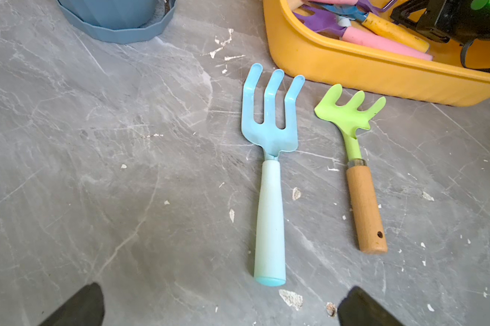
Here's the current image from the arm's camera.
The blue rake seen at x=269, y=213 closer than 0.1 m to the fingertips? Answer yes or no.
no
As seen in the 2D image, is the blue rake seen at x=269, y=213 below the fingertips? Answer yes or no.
no
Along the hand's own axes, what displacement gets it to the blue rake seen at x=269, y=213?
0.046 m right, 0.050 m down, 0.111 m forward
